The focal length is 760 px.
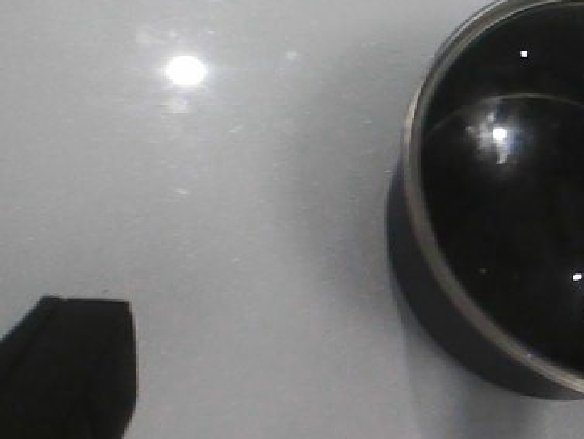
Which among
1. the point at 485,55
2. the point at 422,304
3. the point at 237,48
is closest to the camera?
the point at 485,55

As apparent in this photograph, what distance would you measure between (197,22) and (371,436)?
223 mm

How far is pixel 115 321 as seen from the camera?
0.11 m

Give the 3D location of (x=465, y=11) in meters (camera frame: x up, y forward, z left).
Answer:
(0.114, 0.406, -0.095)

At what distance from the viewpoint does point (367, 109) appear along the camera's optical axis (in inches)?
15.23

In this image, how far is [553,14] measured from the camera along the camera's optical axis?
30.9 centimetres

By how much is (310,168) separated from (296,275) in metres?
0.05

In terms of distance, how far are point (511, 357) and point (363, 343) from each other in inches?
3.80

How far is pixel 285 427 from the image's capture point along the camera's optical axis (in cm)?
33.9

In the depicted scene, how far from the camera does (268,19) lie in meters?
0.40

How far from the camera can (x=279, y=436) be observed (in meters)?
0.34

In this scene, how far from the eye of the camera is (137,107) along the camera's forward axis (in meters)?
0.38

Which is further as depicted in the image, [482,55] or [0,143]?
[0,143]

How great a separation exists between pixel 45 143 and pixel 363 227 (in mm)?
156

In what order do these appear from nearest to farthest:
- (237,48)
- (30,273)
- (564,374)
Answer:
(564,374), (30,273), (237,48)

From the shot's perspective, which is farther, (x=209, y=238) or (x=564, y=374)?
(x=209, y=238)

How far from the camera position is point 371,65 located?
0.40 meters

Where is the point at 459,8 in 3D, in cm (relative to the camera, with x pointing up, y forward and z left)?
(11.6, 40.7, -9.2)

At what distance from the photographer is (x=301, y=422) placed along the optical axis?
340mm

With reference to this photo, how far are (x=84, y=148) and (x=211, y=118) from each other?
61mm

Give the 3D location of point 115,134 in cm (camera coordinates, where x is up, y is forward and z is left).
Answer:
(4.1, 37.8, 8.5)

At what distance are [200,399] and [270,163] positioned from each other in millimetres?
114

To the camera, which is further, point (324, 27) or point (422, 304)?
point (324, 27)
